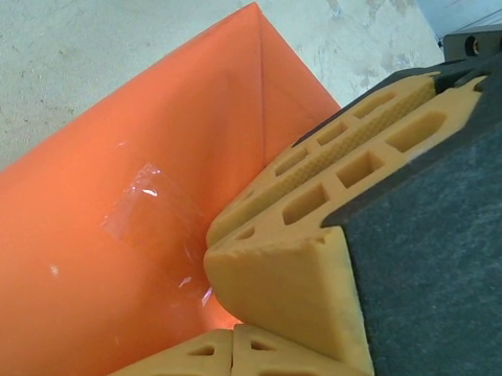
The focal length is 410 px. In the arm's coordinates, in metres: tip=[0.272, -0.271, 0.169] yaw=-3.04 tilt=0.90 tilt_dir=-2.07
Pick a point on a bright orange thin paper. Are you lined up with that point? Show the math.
Bright orange thin paper: pixel (55, 282)
Where the gripper would land if lowered straight down: (231, 344)
Error right in the image ≈ -0.039 m
Error up in the image ≈ 0.013 m
Image right, in the arm's axes = (cos(yaw), sin(yaw)) = (cos(-3.04), sin(-3.04)) = (-0.995, -0.101)
Image up, in the arm's axes = (-sin(yaw), cos(yaw)) = (0.101, -0.995)
Move = error right × image right + error up × image up = -0.039 × (-0.995, -0.101) + 0.013 × (0.101, -0.995) = (0.040, -0.009) m
New position = tip + move = (0.272, -0.271) + (0.040, -0.009) = (0.312, -0.280) m
Distance to move = √(0.040² + (-0.009)²) = 0.041 m
Lined up (within 0.02 m)? 0.041 ≥ 0.02, so no
